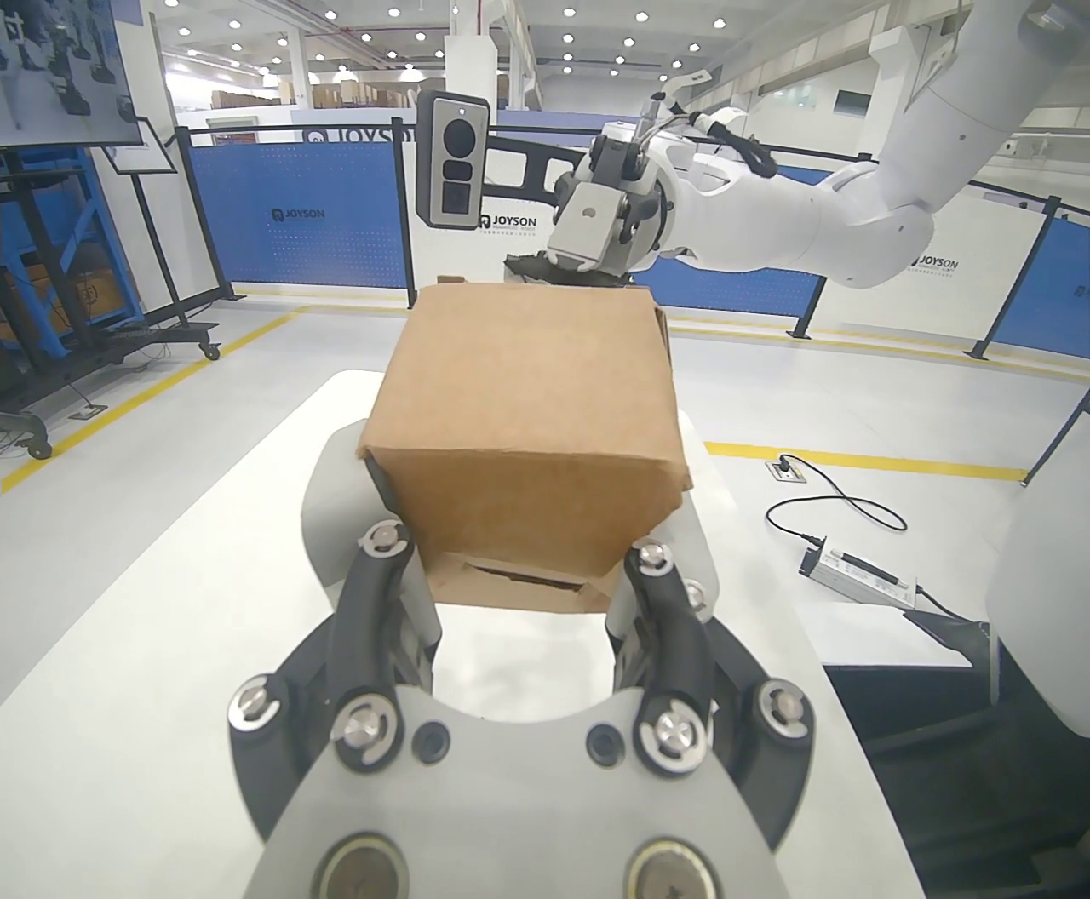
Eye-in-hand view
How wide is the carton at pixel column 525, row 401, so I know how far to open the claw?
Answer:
2.7 inches.
